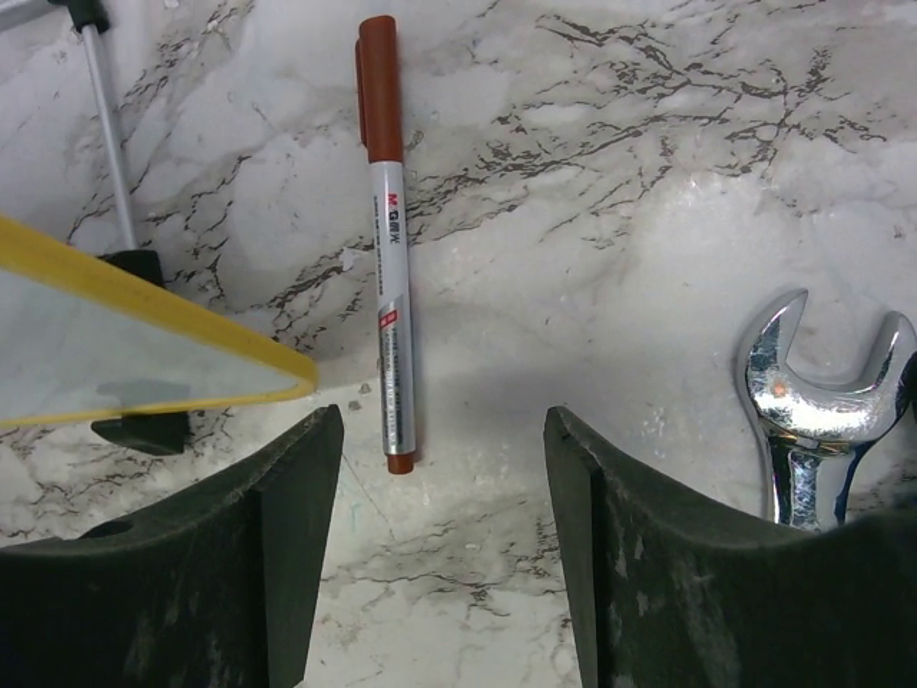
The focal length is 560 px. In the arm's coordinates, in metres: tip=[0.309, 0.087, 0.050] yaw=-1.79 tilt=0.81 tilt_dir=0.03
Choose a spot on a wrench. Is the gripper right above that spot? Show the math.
Wrench: at (817, 430)
Going straight down, the gripper lands at: (475, 397)
Gap right in the picture ≈ 0.099 m
Gap up in the picture ≈ -0.006 m
Picture right, in the arm's axes = (cos(yaw), sin(yaw)) = (cos(-1.79), sin(-1.79)) = (-0.217, -0.976)
Picture up, in the arm's axes = (-sin(yaw), cos(yaw)) = (0.976, -0.217)
Move = gap right × picture right + gap up × picture up = 0.099 × (-0.217, -0.976) + (-0.006) × (0.976, -0.217) = (-0.027, -0.095) m
Goal = tip + move = (0.309, 0.087) + (-0.027, -0.095) = (0.282, -0.008) m
Distance to move = √((-0.027)² + (-0.095)²) = 0.099 m
Lined up (within 0.02 m)? 0.099 ≥ 0.02, so no
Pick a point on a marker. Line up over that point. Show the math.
Marker: at (377, 46)
Going straight down, the gripper lands at: (475, 397)
Gap right in the picture ≈ -0.025 m
Gap up in the picture ≈ 0.108 m
Picture right, in the arm's axes = (cos(yaw), sin(yaw)) = (cos(-1.79), sin(-1.79)) = (-0.217, -0.976)
Picture up, in the arm's axes = (-sin(yaw), cos(yaw)) = (0.976, -0.217)
Move = gap right × picture right + gap up × picture up = -0.025 × (-0.217, -0.976) + 0.108 × (0.976, -0.217) = (0.111, 0.001) m
Goal = tip + move = (0.309, 0.087) + (0.111, 0.001) = (0.420, 0.088) m
Distance to move = √(0.111² + 0.001²) = 0.111 m
Lined up before moving (within 0.02 m)? 0.111 ≥ 0.02, so no
